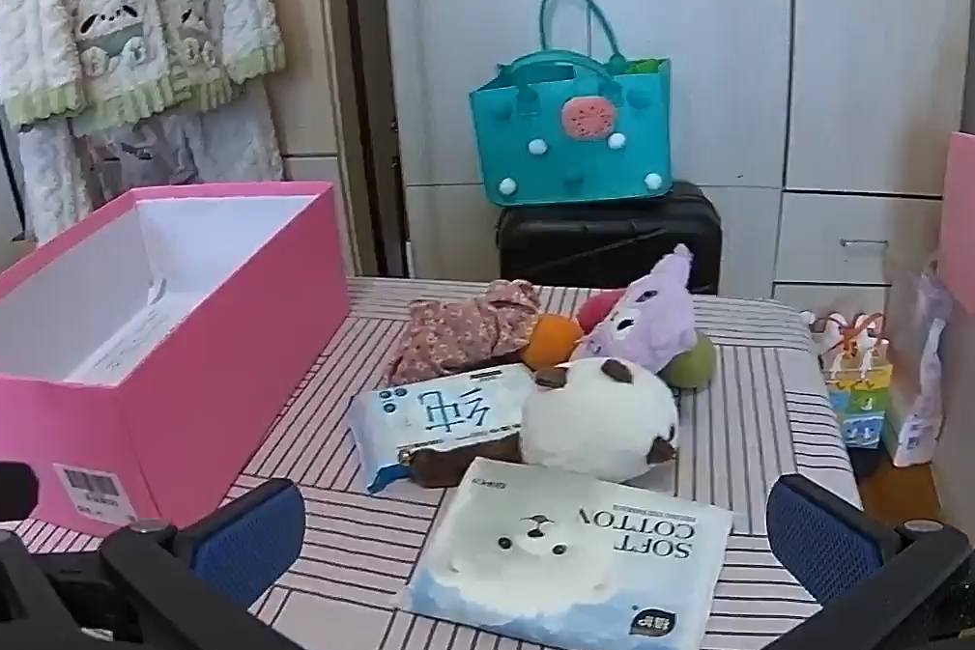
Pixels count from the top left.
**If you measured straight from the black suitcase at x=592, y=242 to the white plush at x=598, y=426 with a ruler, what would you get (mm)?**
Looks like 769 millimetres.

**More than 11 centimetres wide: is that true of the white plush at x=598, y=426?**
no

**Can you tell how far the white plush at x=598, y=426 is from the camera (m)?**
Its depth is about 0.363 metres.

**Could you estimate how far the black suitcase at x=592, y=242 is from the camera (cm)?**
I'd estimate 110.9 centimetres.

